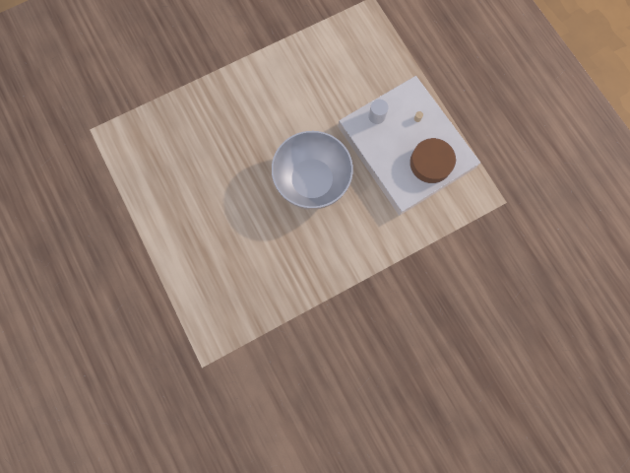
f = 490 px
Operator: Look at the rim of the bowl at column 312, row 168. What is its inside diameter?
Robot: approximately 8.1 cm
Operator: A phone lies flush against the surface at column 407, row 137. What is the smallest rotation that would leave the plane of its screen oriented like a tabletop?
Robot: approximately 0 deg
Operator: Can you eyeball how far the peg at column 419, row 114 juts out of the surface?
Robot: approximately 1.0 cm
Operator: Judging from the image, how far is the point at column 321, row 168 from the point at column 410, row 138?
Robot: approximately 10.3 cm
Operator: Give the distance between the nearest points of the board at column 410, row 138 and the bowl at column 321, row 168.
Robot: approximately 1.9 cm
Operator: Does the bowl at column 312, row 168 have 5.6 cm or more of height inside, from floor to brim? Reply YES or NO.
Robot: NO
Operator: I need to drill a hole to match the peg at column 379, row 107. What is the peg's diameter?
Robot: approximately 1.9 cm
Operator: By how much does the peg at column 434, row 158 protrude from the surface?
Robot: approximately 1.4 cm
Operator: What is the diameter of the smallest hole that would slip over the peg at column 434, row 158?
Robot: approximately 4.6 cm
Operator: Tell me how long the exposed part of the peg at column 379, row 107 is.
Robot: approximately 2.1 cm
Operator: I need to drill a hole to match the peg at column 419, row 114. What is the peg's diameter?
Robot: approximately 0.8 cm
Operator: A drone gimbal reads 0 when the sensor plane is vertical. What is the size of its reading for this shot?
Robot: approximately 77 deg
